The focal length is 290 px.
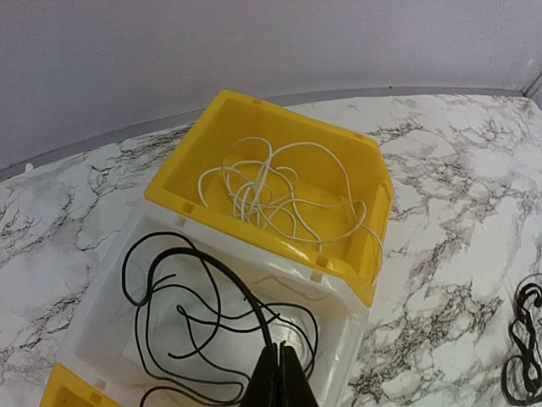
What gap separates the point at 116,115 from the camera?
29.6 cm

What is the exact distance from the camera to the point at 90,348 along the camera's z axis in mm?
137

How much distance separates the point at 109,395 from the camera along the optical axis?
0.383 ft

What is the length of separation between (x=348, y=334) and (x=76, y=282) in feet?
0.778

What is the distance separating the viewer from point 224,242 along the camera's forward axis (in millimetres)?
169

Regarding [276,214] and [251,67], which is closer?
[276,214]

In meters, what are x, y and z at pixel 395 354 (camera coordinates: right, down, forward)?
(0.105, 0.129, 0.216)

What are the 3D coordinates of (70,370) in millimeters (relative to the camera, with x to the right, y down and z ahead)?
(-120, 95, 119)

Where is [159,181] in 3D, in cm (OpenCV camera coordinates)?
(-7.9, -1.8, 18.2)

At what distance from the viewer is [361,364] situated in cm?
21.1

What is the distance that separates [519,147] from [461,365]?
41.7cm

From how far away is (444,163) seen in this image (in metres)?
0.331

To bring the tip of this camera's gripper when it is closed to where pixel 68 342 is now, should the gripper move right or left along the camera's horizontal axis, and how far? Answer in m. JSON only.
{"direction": "left", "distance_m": 0.125}

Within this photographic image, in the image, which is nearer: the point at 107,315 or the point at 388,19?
the point at 107,315

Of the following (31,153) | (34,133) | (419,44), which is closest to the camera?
(34,133)

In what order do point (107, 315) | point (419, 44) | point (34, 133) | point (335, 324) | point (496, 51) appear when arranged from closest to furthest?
point (107, 315) → point (335, 324) → point (34, 133) → point (419, 44) → point (496, 51)

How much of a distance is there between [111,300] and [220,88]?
26.8cm

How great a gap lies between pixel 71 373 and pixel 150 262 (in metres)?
0.097

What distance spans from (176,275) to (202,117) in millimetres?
132

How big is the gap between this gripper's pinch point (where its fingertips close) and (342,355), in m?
0.105

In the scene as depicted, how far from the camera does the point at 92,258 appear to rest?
0.227 meters

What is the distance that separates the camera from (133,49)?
0.768 ft

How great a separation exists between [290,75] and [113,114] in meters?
0.225

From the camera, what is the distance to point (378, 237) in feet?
0.752

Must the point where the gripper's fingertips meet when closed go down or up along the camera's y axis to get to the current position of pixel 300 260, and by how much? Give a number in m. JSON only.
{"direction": "up", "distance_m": 0.023}

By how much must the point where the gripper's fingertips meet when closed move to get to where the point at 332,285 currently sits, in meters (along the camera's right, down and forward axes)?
(0.032, -0.008, 0.071)

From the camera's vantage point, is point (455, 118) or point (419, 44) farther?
point (455, 118)
